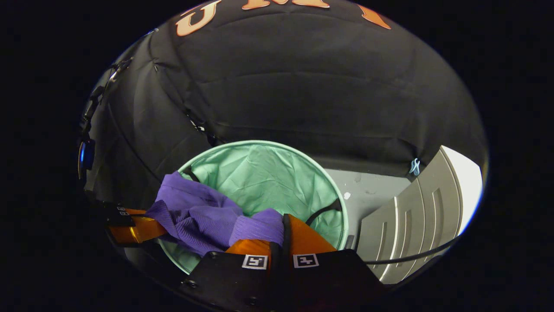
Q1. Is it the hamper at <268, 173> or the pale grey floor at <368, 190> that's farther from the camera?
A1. pale grey floor

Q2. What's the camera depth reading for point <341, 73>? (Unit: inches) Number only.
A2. 17

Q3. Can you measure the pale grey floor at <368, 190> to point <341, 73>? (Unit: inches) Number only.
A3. 34

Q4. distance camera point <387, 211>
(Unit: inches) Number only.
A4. 14

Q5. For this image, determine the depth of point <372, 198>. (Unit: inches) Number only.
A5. 31

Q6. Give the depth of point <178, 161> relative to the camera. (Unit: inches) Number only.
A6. 28

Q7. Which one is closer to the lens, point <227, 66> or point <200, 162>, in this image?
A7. point <200, 162>

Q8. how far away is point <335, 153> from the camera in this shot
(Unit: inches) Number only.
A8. 32

